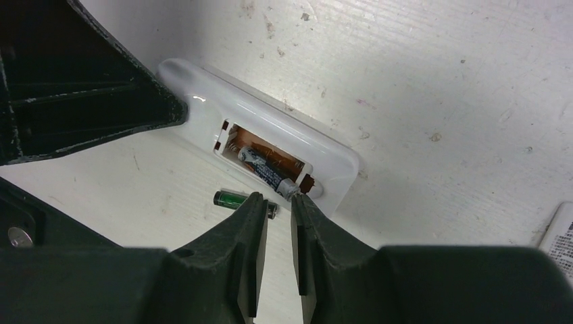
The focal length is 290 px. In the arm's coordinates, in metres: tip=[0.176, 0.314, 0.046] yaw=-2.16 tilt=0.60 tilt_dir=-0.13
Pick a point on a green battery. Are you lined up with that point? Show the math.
Green battery: pixel (228, 199)
Where the gripper would land, going straight down: (284, 189)
Gap right in the picture ~ -0.045 m
Gap up in the picture ~ -0.023 m
Picture right, in the arm's axes = (cos(yaw), sin(yaw)) = (cos(-2.16), sin(-2.16)) = (-0.556, -0.831)
Picture up, in the arm's axes = (-sin(yaw), cos(yaw)) = (0.831, -0.556)
Move = gap right * picture right + gap up * picture up = -0.045 * (-0.556, -0.831) + (-0.023) * (0.831, -0.556) = (0.006, 0.050) m
New position = tip + move = (0.176, 0.314) + (0.006, 0.050) = (0.182, 0.364) m
Length of the move = sqrt(0.006**2 + 0.050**2) = 0.050 m
Lined up (within 0.02 m)? 0.050 >= 0.02, so no
